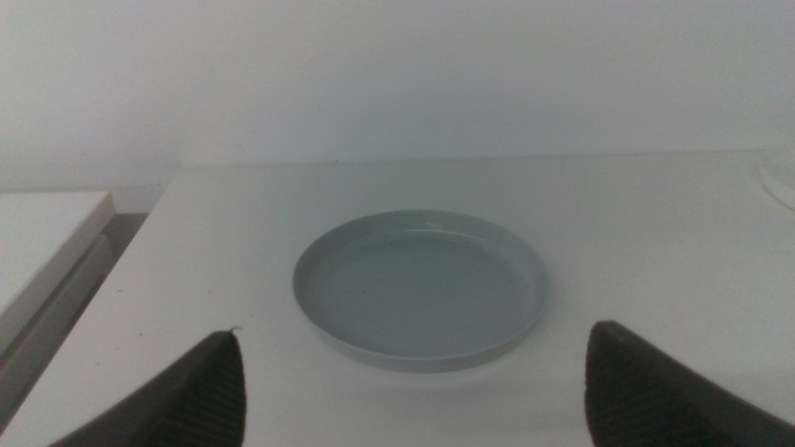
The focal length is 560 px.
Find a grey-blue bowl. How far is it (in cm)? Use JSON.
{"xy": [420, 288], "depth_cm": 41.9}
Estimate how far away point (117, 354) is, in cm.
36.7
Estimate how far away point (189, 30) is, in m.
0.550
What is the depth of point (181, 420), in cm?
8.9
